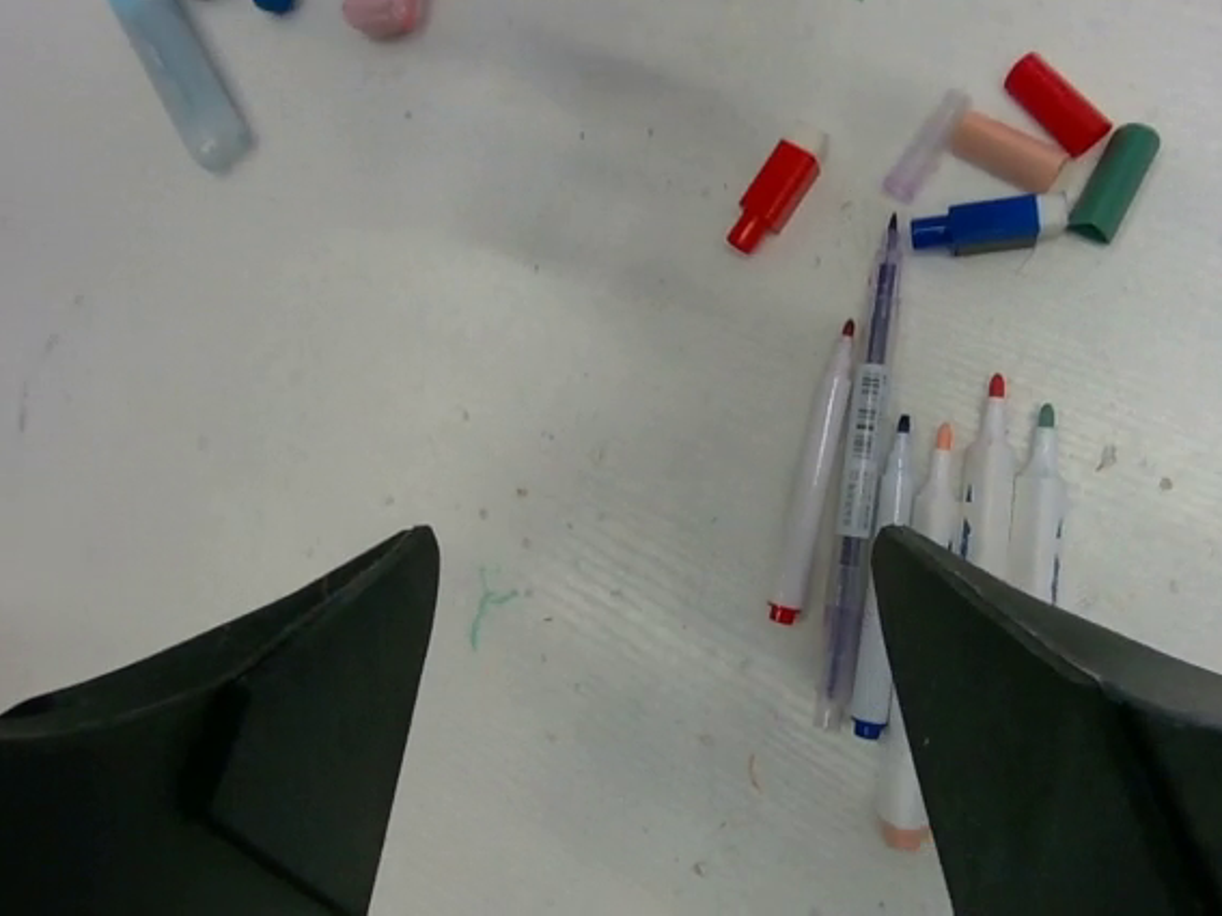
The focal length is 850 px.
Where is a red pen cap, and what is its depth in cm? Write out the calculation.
Position in the image: (774, 195)
Edges: (737, 250), (806, 146)
Size in pixels = √((806 − 737)² + (250 − 146)²) = 125 px
Real size ≈ 3.6 cm
Distance = focal length × real size ÷ size in pixels = 850 × 3.6 ÷ 125 = 24.5 cm
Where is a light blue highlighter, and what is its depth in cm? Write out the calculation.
Position in the image: (171, 65)
Edges: (145, 69), (202, 39)
Size in pixels = √((202 − 145)² + (69 − 39)²) = 64 px
Real size ≈ 2.5 cm
Distance = focal length × real size ÷ size in pixels = 850 × 2.5 ÷ 64 = 33.2 cm
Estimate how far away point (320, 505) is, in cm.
29.6
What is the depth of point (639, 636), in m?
0.256
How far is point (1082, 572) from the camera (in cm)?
22.2
